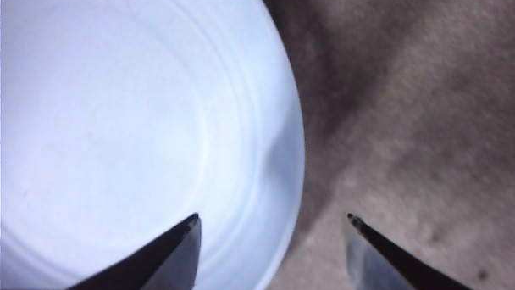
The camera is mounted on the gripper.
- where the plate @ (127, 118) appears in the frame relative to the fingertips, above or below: above
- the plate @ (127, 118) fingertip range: 8.5 centimeters
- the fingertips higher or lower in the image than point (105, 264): higher
